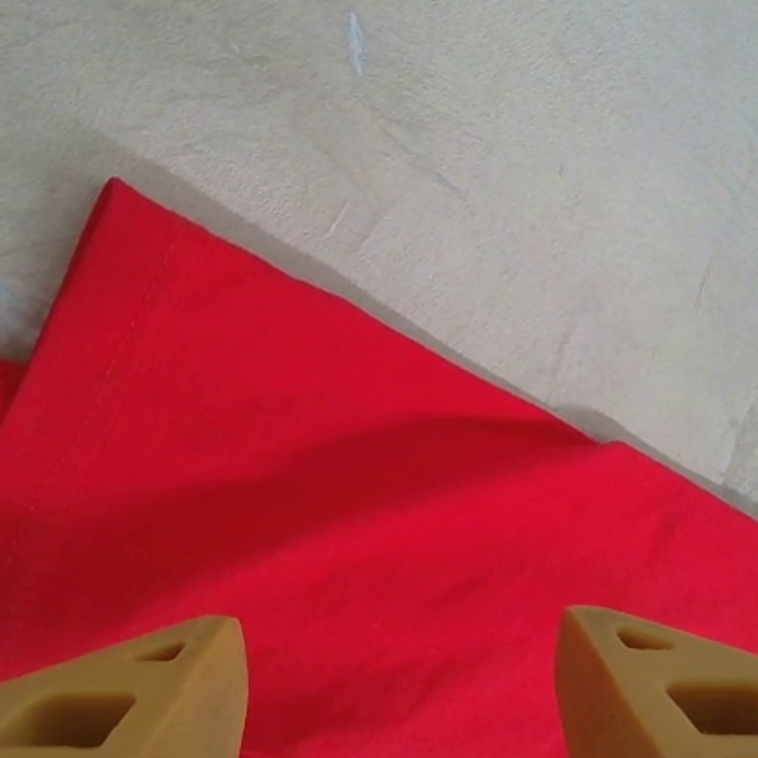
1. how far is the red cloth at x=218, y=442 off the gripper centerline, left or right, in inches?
It comes to 1.6 inches to the left.
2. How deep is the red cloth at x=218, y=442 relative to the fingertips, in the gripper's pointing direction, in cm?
7.2 centimetres more.
